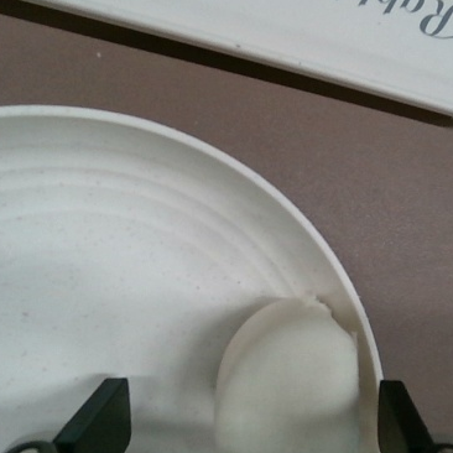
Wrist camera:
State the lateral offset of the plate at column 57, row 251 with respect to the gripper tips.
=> 60mm to the left
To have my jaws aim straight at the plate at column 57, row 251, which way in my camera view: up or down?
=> up
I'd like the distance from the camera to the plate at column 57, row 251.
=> around 149mm
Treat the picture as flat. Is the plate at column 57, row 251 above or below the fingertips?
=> above
